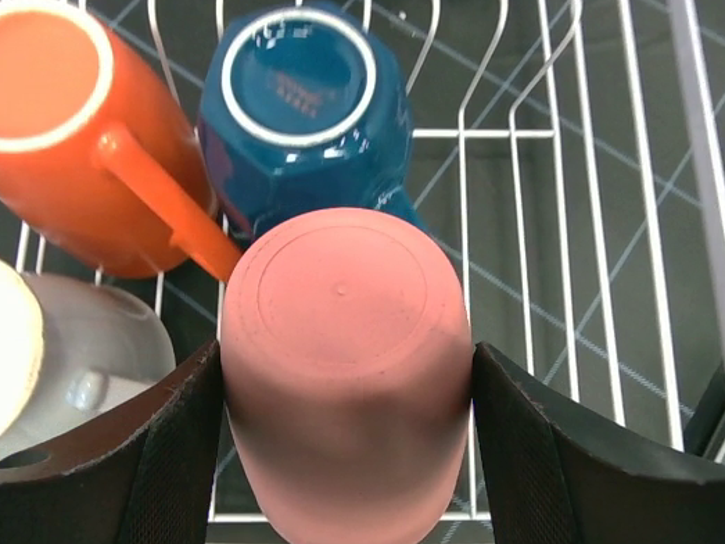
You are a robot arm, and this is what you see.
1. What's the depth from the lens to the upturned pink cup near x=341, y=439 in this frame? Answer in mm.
Approx. 114 millimeters
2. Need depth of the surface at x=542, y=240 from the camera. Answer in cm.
Approx. 30 centimeters
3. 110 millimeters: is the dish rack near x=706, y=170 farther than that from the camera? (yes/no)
Yes
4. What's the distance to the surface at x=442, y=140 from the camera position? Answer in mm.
Approx. 312 millimeters
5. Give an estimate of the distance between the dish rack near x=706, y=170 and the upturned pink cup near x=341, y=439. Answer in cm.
Approx. 16 centimeters
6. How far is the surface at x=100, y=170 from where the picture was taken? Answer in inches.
Approx. 7 inches
